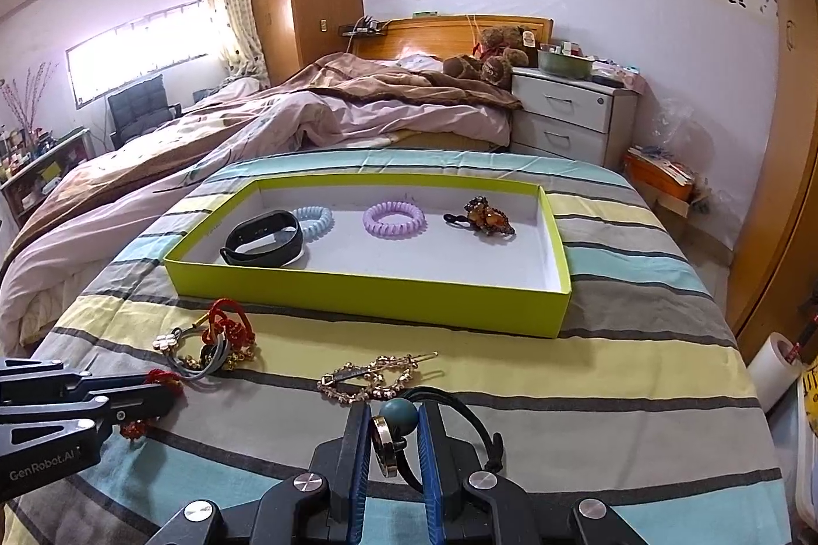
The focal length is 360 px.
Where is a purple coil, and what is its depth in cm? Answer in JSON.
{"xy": [375, 227], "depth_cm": 28.0}
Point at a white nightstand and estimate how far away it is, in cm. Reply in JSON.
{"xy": [573, 119], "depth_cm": 97.3}
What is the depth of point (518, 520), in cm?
6.4
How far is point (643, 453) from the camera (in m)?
0.135
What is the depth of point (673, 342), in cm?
18.0
